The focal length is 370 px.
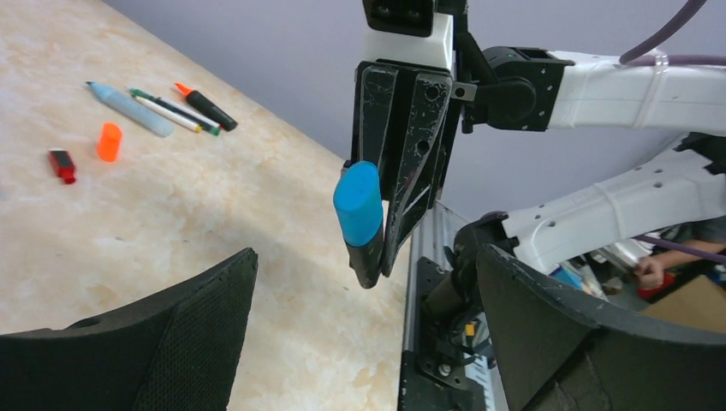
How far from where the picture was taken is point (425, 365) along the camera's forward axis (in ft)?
1.348

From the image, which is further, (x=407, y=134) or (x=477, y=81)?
(x=477, y=81)

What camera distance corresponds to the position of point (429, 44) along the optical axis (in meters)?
0.231

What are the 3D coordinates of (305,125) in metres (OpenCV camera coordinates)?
(-0.123, -0.154, 0.712)

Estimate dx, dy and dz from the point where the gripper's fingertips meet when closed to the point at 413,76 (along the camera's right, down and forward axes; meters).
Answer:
(0.028, -0.099, 0.080)

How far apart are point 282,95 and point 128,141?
1.076ft

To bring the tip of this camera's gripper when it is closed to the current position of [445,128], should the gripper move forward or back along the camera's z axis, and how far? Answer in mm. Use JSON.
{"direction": "forward", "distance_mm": 107}

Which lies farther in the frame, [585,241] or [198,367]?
[585,241]

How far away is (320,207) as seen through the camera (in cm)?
52.7

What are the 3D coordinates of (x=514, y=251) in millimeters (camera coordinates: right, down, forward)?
(154, 48, 390)

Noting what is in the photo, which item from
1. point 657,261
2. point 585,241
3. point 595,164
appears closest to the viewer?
point 585,241

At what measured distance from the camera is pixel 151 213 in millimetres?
360

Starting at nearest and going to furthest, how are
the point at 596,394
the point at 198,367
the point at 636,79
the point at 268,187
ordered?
the point at 596,394
the point at 198,367
the point at 636,79
the point at 268,187

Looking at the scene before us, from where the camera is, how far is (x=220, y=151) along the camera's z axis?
19.24 inches

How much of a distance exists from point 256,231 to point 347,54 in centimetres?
37.4

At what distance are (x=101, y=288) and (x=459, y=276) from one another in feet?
1.127

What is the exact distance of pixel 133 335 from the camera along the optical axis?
7.0 centimetres

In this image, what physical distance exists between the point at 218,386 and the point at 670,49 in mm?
749

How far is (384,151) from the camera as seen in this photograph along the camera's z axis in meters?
0.234

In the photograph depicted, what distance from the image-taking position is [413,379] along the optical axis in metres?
0.396

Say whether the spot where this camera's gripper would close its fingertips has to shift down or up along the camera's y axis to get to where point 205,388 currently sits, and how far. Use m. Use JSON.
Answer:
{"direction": "down", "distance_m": 0.031}

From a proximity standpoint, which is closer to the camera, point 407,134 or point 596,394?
point 596,394

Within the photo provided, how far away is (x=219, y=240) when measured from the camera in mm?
384

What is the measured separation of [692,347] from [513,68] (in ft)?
0.944

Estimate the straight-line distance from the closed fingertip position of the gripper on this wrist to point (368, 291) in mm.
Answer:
323

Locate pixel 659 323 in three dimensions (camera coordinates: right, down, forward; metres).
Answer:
(0.060, 0.024, 0.076)

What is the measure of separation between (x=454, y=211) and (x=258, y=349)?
53.9cm
